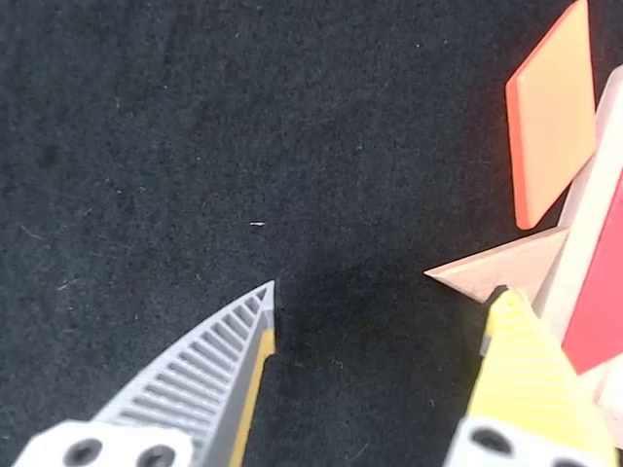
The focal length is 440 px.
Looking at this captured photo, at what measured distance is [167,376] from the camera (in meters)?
0.091

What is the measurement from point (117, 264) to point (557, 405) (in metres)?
0.123

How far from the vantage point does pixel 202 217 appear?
0.465 ft

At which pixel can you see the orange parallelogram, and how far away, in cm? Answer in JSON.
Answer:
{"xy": [552, 111], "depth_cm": 14.2}

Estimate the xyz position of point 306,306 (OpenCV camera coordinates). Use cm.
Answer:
(0.2, 2.6, 14.4)

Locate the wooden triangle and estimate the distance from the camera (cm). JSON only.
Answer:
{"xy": [507, 271], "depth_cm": 14.4}

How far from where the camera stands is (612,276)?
14.1 centimetres

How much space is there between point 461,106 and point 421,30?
2.8 cm

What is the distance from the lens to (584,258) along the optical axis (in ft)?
0.470

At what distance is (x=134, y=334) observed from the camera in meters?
0.141

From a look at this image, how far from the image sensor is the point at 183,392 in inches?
3.45

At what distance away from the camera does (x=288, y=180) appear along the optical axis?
0.471 feet

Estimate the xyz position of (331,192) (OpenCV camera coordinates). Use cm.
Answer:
(1.0, -1.2, 14.4)

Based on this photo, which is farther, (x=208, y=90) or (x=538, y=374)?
(x=208, y=90)

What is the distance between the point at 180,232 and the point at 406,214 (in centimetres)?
7.4

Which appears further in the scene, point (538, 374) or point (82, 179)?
point (82, 179)

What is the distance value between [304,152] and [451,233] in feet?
0.182

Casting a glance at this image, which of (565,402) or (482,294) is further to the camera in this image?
(482,294)

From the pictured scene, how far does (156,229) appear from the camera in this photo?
5.55 inches
